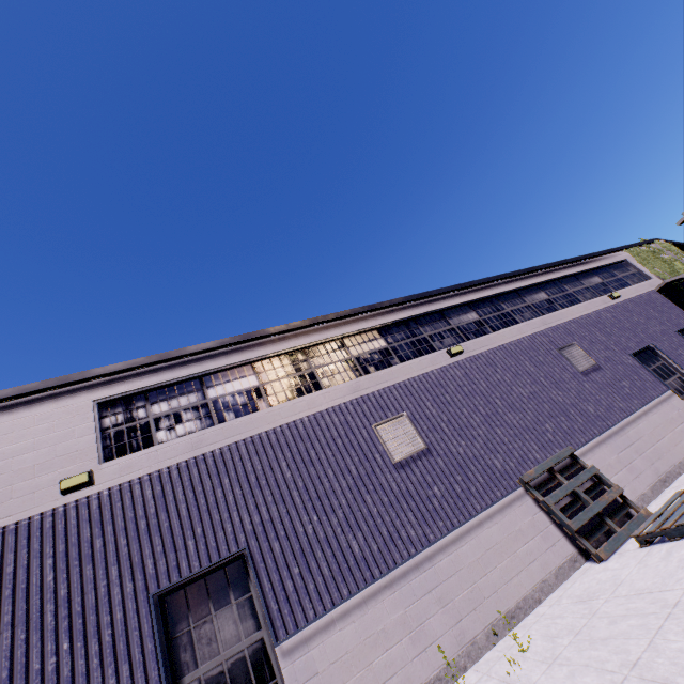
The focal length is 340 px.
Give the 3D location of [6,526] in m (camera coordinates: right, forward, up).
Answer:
(-5.56, 5.68, -3.06)

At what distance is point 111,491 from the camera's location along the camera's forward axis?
20.6 ft

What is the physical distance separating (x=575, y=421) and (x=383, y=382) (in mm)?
5542

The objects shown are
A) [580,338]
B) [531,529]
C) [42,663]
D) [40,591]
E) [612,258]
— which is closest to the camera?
[42,663]

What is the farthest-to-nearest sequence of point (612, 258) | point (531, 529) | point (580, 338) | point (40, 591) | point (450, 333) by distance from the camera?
point (612, 258), point (580, 338), point (450, 333), point (531, 529), point (40, 591)

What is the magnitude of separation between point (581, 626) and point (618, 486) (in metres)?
4.19

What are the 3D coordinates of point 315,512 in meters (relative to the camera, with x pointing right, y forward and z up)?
(-0.52, 6.74, -3.36)

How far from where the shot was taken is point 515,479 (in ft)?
26.4

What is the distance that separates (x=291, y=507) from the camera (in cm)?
671

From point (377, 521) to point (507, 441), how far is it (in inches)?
159

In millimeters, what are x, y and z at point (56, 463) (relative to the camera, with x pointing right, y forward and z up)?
(-5352, 6402, -2271)

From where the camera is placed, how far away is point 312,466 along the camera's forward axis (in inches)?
287

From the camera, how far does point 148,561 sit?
575 cm

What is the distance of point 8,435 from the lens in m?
6.54

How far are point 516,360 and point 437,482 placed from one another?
16.8 feet

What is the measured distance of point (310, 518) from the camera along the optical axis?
21.8ft

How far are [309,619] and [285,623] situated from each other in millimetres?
387

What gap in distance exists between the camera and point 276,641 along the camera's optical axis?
5430 millimetres

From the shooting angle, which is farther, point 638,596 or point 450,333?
point 450,333

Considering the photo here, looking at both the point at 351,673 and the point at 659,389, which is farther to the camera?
the point at 659,389

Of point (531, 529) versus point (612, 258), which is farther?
point (612, 258)

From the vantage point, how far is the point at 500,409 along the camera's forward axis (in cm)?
927

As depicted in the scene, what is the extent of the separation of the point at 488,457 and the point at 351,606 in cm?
450
